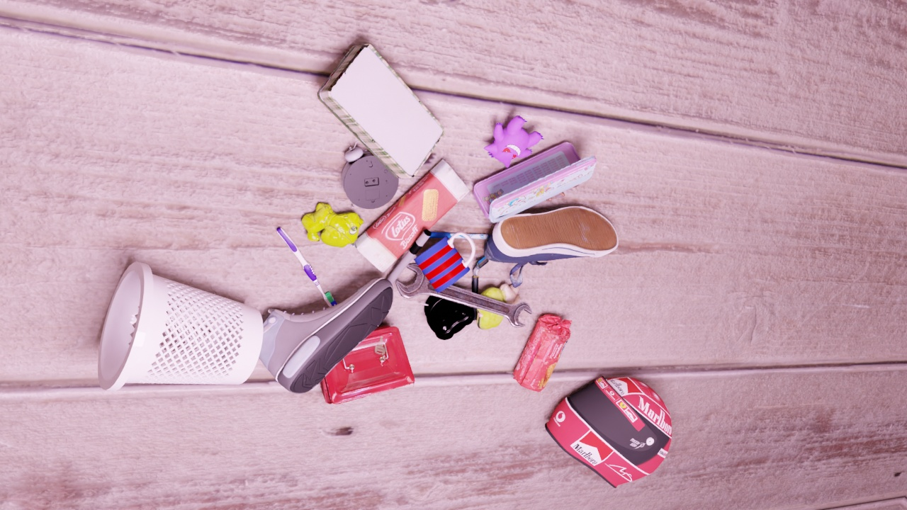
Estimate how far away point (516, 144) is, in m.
1.134
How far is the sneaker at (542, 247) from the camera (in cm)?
127.9
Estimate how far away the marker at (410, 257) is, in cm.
118.1
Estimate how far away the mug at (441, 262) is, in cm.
118.3
